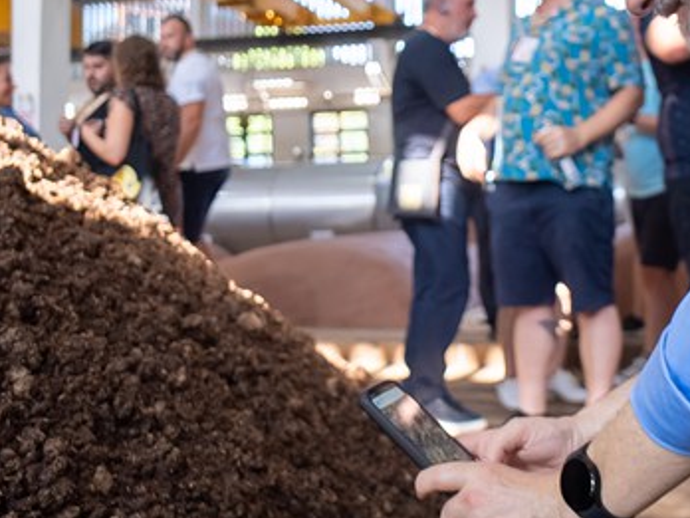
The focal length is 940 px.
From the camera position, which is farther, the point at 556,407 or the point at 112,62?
the point at 112,62

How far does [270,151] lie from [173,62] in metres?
11.9

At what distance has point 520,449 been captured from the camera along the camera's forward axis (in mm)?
1166

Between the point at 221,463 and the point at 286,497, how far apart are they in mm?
114

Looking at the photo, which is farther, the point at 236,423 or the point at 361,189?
the point at 361,189

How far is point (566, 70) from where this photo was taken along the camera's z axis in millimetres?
2544

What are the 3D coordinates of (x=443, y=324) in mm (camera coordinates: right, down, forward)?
(331, 212, 3132)

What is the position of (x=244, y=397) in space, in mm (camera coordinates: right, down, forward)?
(-165, 231, 1658)

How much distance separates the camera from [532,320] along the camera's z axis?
9.05ft

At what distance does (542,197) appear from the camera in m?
2.62

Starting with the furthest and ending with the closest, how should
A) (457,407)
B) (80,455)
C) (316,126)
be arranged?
1. (316,126)
2. (457,407)
3. (80,455)

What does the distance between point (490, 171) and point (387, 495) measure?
136 centimetres

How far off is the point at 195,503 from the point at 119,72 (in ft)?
8.77

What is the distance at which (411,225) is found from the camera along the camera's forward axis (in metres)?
3.12

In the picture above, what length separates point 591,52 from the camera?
2.53m

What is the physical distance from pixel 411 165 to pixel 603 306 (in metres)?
0.81

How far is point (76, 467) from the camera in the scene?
4.01 feet

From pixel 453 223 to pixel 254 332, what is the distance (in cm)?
127

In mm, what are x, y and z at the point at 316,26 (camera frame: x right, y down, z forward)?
(-377, -3120, 12422)

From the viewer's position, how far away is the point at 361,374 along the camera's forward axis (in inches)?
105

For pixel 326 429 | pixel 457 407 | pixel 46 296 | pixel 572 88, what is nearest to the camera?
pixel 46 296

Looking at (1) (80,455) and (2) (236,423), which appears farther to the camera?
(2) (236,423)

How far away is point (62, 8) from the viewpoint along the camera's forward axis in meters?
8.01
